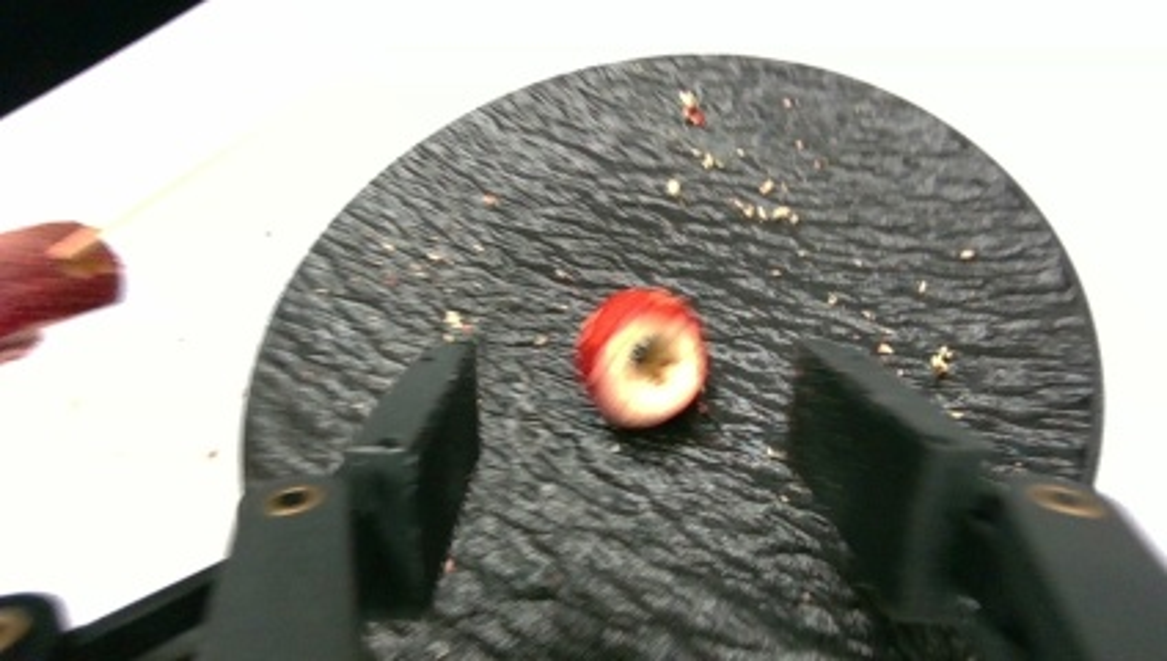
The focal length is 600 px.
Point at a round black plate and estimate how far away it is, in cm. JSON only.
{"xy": [645, 549], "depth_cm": 12.9}
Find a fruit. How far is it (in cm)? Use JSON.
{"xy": [642, 356], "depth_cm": 14.1}
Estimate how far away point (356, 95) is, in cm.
28.7
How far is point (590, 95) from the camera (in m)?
0.210
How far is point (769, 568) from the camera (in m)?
0.119
